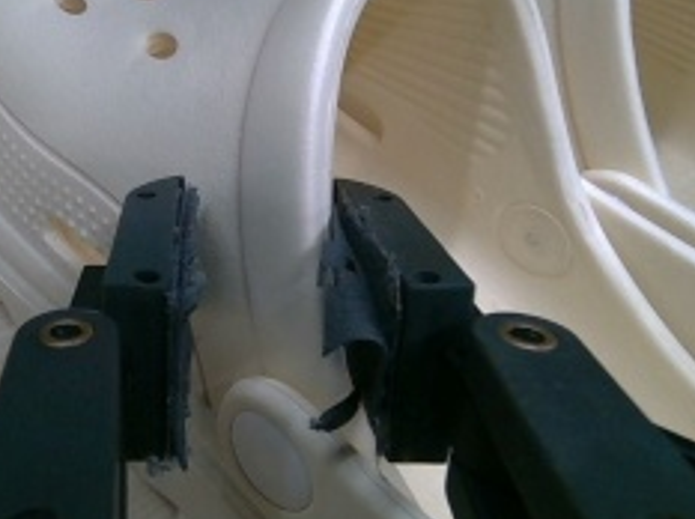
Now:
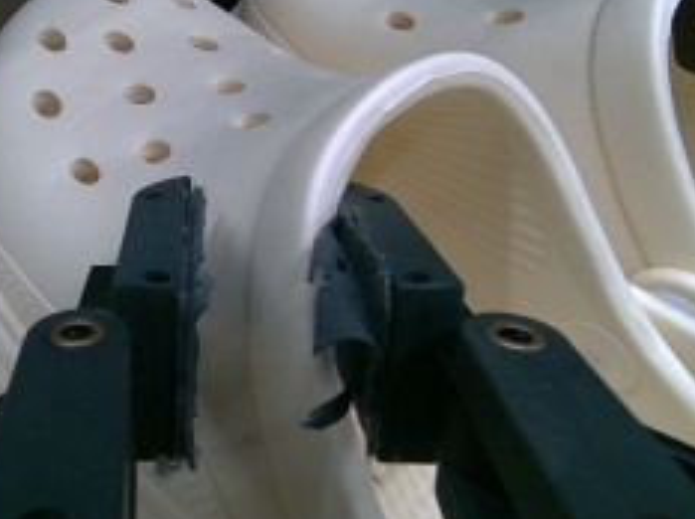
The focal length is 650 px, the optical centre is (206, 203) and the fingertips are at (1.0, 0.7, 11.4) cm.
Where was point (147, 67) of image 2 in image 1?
out of view
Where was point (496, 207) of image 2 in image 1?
[468, 89]
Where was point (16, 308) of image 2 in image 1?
out of view
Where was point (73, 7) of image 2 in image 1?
out of view
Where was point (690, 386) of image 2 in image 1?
[616, 265]
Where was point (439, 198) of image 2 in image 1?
[415, 80]
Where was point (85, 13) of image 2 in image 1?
out of view
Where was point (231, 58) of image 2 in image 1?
out of view
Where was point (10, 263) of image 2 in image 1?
out of view
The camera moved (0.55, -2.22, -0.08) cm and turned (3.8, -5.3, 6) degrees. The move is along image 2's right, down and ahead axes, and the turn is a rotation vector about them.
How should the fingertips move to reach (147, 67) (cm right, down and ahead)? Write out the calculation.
Match in image 1: out of view, so can't triangulate
Estimated depth ≈ 16.4 cm
Right of the camera = (x - centre x) * depth / focal length = (147 - 206) * 16.4 / 650 = -1.5 cm
Down from the camera = (y - centre y) * depth / focal length = (67 - 203) * 16.4 / 650 = -3.4 cm
Offset = (right, down, depth) - fingertips = (-1.5, -3.4, 16.4) - (1.0, 0.7, 11.4) = (-2.5, -4.1, 5.0) cm
Would the fingertips close on that exact spot? no
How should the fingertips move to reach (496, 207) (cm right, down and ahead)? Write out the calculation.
Match in image 1: (468, 89)
Lens distortion: small
Without the rotation = (468, 89) rotated by (-3.8, 5.3, -6) degrees = (526, 98)
Disparity in y = 98 - 207 = -109 px
Pixels from centre = 98 - 203 = -105 px
Depth = (focal length * move down - pixels from centre * move ahead) / disparity = (650 * (-2.22) - (-105) * (-0.08)) / (-109) = (-1443 - 8.4) / (-109) = -1451.4 / (-109) = 13.3 cm
Right of the camera = (x - centre x) * depth / focal length = (496 - 206) * 13.3 / 650 = 5.9 cm
Down from the camera = (y - centre y) * depth / focal length = (207 - 203) * 13.3 / 650 = 0.1 cm
Offset = (right, down, depth) - fingertips = (5.9, 0.1, 13.3) - (1.0, 0.7, 11.4) = (4.9, -0.6, 1.9) cm
Would the fingertips close on that exact spot? no
